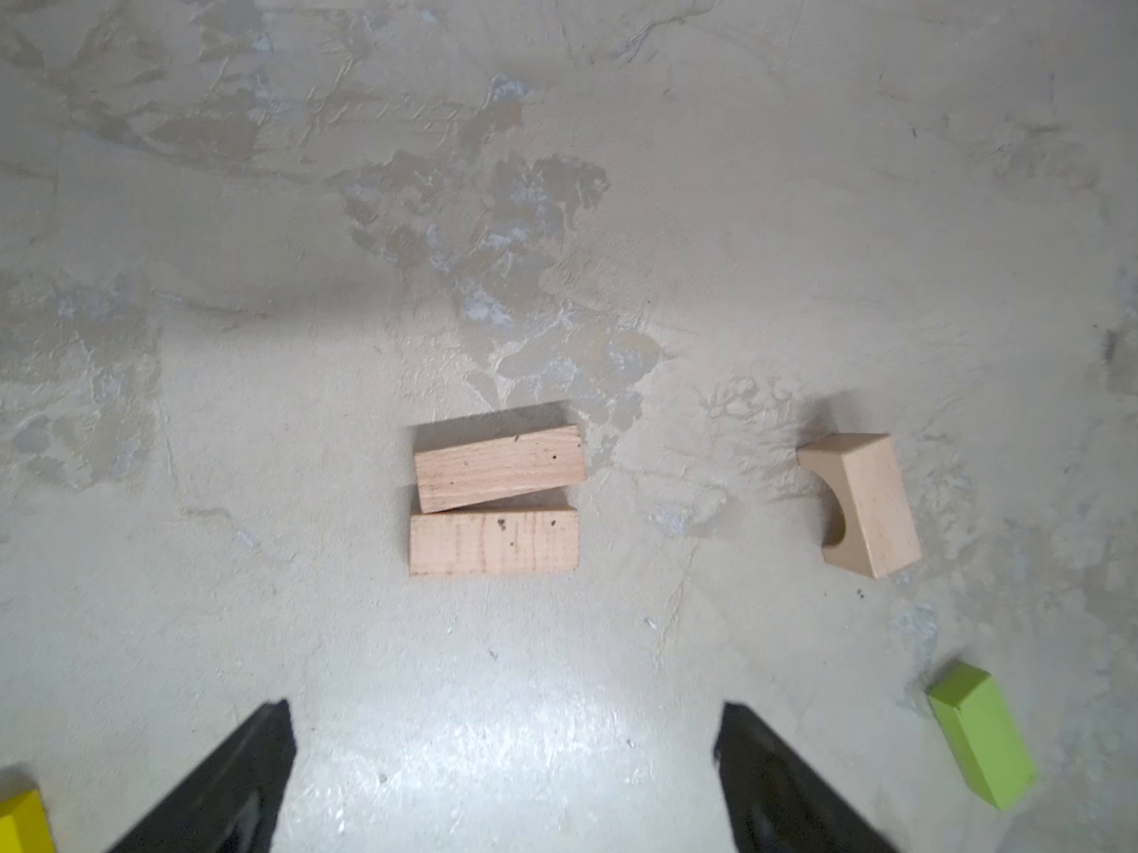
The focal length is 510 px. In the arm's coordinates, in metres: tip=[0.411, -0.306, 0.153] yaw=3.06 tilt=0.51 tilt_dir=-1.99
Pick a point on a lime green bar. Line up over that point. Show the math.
Lime green bar: at (981, 734)
Where the gripper would land: (447, 529)
Offset right in the picture ≈ 0.278 m
Offset up in the picture ≈ -0.114 m
Picture right, in the arm's axes = (cos(yaw), sin(yaw)) = (cos(3.06), sin(3.06)) = (-0.997, 0.082)
Picture up, in the arm's axes = (-sin(yaw), cos(yaw)) = (-0.082, -0.997)
Move = offset right * picture right + offset up * picture up = 0.278 * (-0.997, 0.082) + (-0.114) * (-0.082, -0.997) = (-0.268, 0.136) m
New position = tip + move = (0.411, -0.306) + (-0.268, 0.136) = (0.143, -0.170) m
Distance to move = sqrt((-0.268)^2 + 0.136^2) = 0.301 m
Lined up before moving (within 0.02 m)? 0.301 >= 0.02, so no
